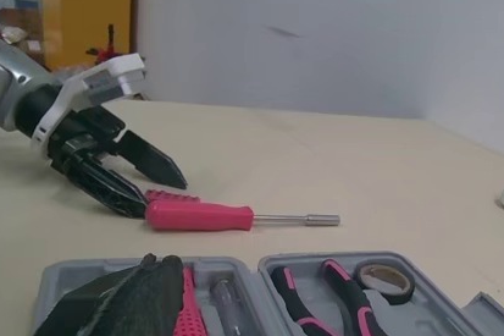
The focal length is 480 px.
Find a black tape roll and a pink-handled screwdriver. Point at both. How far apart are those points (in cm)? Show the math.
Black tape roll: pixel (382, 276), depth ≈ 35.6 cm
Pink-handled screwdriver: pixel (165, 215), depth ≈ 37.6 cm
Difference across the image ≈ 17.4 cm
Depth difference = 37.6 - 35.6 = 2.0 cm
Total distance = √(difference across the image² + depth difference²) = √(17.4² + 2.0²) = 17.5 cm
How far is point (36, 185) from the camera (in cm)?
40.9
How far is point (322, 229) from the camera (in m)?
0.445
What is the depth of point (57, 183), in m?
0.420
